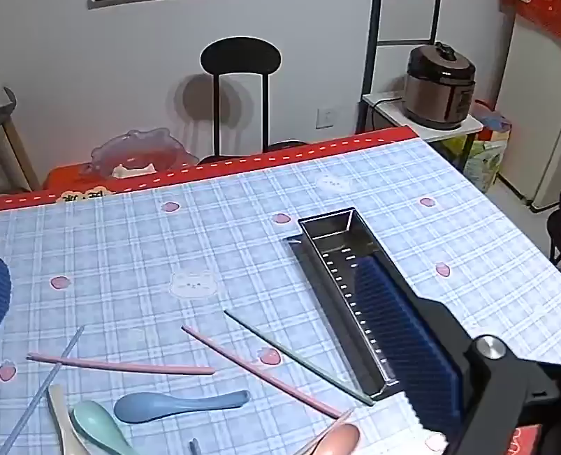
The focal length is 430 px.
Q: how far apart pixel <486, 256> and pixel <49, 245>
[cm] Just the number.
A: 69.5
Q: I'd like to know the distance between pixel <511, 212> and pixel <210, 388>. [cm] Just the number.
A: 190.6
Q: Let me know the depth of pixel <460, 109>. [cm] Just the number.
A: 149.4
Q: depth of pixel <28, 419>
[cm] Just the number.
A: 40.0
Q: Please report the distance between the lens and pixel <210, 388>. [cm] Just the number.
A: 47.5
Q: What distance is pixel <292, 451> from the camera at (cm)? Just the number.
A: 42.6
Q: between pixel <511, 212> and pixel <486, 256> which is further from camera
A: pixel <511, 212>
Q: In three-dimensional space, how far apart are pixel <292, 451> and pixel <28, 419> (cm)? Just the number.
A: 29.2
